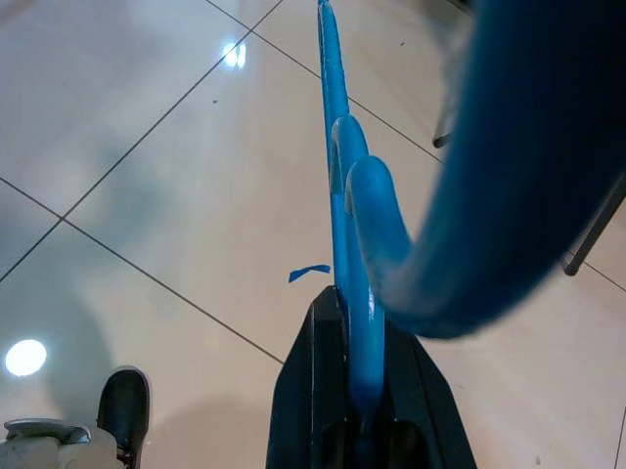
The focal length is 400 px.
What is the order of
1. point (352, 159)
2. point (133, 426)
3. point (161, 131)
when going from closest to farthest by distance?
point (352, 159) → point (133, 426) → point (161, 131)

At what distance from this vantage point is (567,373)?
84.5 cm

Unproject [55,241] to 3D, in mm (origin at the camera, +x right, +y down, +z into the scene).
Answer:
(-443, 19, 674)

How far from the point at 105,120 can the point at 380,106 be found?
1.964ft

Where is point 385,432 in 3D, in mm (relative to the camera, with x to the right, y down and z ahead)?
(13, 35, 69)

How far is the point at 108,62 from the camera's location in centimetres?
83.9

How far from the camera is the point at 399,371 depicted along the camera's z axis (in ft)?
0.245

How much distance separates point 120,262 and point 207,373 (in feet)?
0.806

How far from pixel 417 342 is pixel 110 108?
890 mm

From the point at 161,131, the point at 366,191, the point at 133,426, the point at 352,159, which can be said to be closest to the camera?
the point at 366,191

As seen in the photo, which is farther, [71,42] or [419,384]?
[71,42]

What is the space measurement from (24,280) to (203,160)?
0.372 meters

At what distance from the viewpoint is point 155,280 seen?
691mm

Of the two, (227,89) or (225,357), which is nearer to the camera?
(225,357)

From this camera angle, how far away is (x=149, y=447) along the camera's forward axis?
1.971 ft

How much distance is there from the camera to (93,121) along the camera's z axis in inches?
31.08

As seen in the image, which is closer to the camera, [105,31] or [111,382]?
[111,382]

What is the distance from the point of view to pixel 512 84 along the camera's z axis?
53mm

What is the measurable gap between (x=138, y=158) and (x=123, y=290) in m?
0.267

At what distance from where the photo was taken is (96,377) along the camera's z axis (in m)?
0.614

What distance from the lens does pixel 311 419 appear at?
0.217ft

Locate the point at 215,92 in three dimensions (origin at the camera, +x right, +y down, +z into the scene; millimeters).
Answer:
(-215, -303, 864)

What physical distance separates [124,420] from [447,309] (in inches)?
26.09
